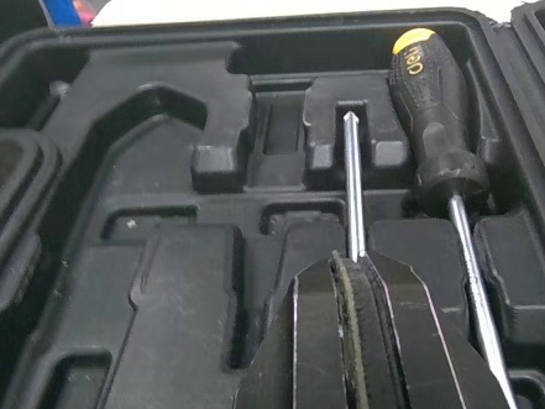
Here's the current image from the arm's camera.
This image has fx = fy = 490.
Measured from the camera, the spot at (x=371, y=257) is 9 centimetres away.
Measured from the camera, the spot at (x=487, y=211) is 13 centimetres away.
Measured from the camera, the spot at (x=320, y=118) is 16 centimetres away.
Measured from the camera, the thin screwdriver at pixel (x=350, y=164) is 14 centimetres away.
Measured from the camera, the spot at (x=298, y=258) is 12 centimetres away.
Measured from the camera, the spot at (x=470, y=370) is 6 centimetres away.
